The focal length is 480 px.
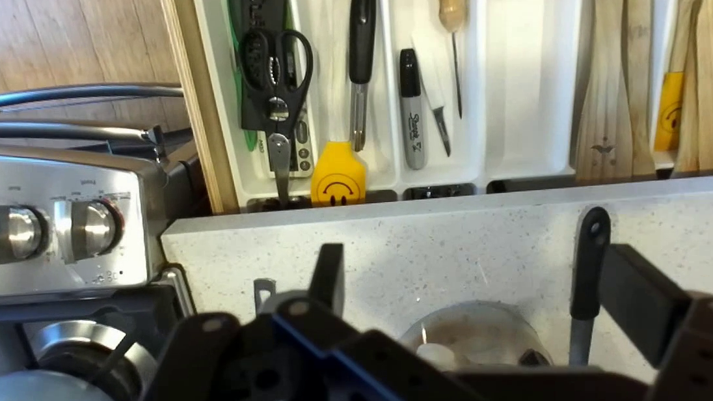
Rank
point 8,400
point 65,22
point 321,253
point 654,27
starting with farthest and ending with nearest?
point 65,22 → point 654,27 → point 8,400 → point 321,253

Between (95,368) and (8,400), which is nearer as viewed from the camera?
(8,400)

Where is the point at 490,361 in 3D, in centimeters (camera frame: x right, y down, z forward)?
(12.9, 15.6, 45.2)

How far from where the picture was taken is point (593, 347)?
1.580 feet

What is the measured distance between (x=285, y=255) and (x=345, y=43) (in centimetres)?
23.9

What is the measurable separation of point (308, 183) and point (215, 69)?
0.516 ft

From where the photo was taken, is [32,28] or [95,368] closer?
[95,368]

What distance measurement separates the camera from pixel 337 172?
53.8cm

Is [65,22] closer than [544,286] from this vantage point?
No

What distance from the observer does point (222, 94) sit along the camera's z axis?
20.86 inches

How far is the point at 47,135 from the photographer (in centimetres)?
58.0

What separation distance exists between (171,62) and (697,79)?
126.5cm

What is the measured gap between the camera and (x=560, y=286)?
1.500 ft

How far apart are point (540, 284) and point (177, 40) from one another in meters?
0.428

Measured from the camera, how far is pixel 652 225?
0.427 m

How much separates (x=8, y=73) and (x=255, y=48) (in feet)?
4.234

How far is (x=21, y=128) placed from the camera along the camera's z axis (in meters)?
0.581

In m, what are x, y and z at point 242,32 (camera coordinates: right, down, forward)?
(-0.120, -0.179, 0.519)

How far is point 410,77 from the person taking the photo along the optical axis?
534 millimetres

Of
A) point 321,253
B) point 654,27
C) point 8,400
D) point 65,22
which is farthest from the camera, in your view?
point 65,22

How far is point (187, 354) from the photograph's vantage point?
3.87 inches

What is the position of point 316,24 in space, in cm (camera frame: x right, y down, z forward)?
(-4.2, -18.7, 51.3)

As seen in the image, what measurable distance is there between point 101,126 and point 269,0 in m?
0.250
